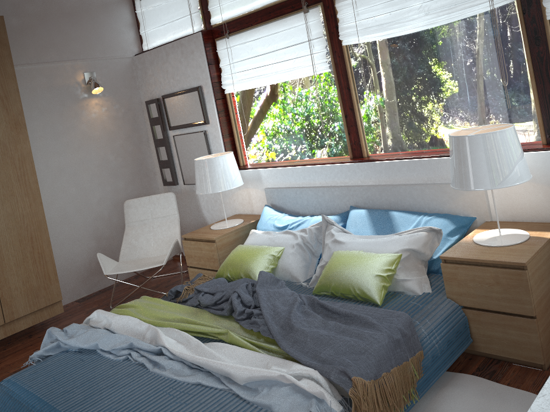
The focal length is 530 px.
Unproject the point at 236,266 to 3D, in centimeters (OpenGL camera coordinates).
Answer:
(-26, -39, -366)

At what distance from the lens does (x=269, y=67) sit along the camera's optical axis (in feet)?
13.9

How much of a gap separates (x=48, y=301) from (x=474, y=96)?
11.4ft

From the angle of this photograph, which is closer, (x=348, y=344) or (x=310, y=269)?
(x=348, y=344)

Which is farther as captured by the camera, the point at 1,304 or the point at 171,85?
the point at 171,85

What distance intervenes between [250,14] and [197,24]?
2.30 feet

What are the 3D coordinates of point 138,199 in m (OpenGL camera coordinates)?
(-1.28, 0.06, -5.02)

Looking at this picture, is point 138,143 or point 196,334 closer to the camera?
point 196,334

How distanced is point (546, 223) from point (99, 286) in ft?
12.9

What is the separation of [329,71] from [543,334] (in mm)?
2180

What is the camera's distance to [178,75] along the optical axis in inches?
194

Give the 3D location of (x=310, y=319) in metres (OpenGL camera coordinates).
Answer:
(0.16, -0.51, -2.56)

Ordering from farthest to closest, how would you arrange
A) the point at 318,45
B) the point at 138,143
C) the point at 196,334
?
the point at 138,143 > the point at 318,45 > the point at 196,334

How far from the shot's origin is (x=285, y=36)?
159 inches

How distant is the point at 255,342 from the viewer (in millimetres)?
2646

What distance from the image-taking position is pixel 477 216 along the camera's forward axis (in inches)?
128

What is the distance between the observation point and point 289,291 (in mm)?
2996

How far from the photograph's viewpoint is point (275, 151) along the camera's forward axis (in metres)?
4.52

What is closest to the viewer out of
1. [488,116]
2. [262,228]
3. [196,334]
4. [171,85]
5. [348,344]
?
[348,344]

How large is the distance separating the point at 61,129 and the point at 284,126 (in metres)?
2.15

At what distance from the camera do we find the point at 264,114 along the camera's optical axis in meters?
4.49

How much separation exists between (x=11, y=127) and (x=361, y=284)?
2904mm

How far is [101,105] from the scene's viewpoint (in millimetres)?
5177
